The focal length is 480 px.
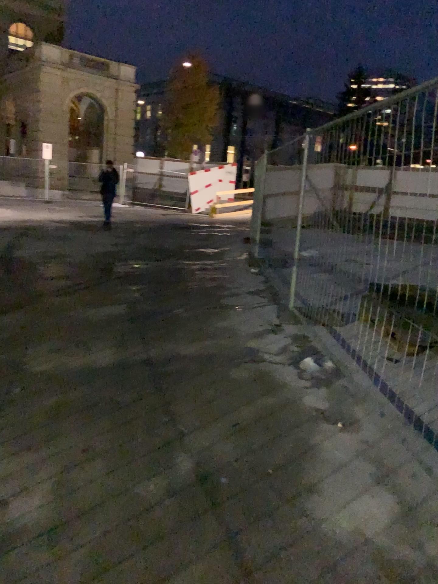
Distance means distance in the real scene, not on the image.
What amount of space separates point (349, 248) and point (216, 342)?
152cm

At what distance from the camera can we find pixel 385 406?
122 inches

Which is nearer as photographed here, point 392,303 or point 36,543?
point 36,543

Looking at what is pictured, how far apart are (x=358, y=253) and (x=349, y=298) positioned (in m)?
0.36

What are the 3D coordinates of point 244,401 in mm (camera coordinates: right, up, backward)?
(170, -760, -3176)

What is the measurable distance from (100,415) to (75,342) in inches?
54.1

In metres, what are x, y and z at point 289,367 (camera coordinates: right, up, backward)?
(0.56, -0.64, -3.81)

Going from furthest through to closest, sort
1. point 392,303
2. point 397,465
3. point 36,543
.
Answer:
point 392,303 > point 397,465 > point 36,543

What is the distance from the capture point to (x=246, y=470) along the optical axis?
7.97 ft

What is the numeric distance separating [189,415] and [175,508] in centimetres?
86

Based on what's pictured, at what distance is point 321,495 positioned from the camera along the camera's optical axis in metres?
2.27

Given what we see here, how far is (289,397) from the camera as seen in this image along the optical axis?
3275mm

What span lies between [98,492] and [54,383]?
50.8 inches

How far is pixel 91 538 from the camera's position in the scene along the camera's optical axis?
6.24 ft

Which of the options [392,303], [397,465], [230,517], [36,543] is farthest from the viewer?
[392,303]

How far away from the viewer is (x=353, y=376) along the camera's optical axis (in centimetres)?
363

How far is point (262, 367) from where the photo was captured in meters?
3.79

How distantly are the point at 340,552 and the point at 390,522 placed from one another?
0.32 meters

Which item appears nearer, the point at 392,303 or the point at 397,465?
the point at 397,465

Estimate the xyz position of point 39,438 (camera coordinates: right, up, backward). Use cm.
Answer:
(-96, -82, -260)

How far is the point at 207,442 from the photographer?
8.72 ft

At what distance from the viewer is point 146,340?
14.1 ft

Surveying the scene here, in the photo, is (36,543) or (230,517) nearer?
(36,543)
